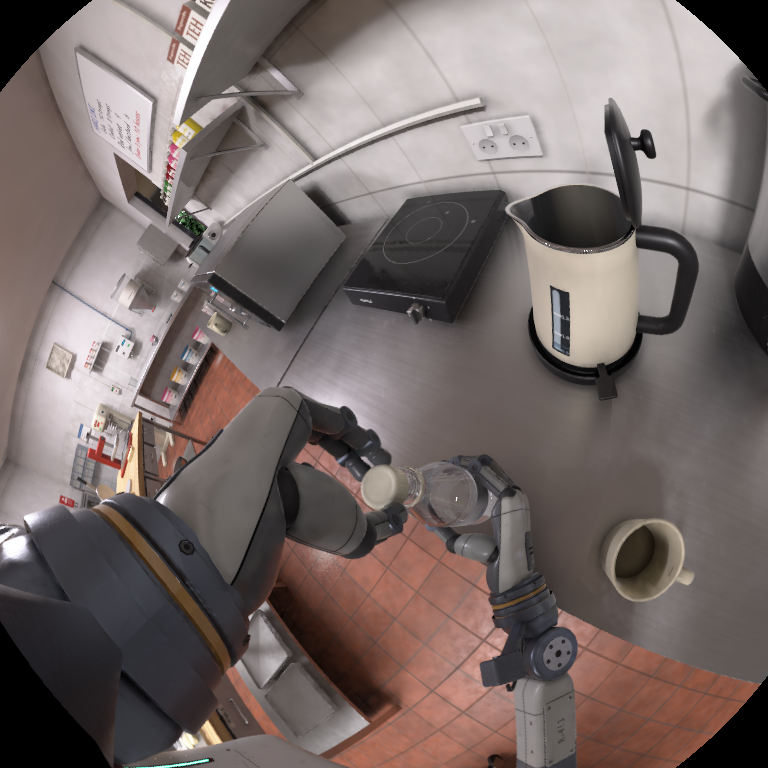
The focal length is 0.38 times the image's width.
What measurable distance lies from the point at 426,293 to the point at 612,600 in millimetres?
534

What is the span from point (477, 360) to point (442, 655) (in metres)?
1.35

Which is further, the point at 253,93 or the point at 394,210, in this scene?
the point at 394,210

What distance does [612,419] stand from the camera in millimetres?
293

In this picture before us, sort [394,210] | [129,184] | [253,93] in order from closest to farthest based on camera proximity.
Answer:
[253,93] → [394,210] → [129,184]

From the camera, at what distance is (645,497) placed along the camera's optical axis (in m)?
0.23

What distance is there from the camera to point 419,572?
1.15 meters

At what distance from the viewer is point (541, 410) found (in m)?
0.36

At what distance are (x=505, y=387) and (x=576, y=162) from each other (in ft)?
1.45

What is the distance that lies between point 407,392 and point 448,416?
0.09m

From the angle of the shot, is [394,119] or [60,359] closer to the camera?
[394,119]

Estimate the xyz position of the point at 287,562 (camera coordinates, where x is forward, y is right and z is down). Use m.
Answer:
(1.581, -0.631, 1.167)

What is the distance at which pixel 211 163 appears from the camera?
0.85 m

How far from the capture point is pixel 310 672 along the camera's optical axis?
922mm

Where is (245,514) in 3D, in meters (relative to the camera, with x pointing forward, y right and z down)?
(0.067, -0.037, 0.035)

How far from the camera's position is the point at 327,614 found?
127.3 cm

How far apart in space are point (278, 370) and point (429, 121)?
2.364ft

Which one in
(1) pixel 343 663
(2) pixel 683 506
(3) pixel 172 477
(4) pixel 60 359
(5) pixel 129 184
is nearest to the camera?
(3) pixel 172 477

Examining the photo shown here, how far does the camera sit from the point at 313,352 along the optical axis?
2.316ft

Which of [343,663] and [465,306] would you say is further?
[343,663]

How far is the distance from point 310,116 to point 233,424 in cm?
81.4

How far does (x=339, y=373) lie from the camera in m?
0.62

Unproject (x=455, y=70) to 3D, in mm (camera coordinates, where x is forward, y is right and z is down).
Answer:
(274, 122, -534)
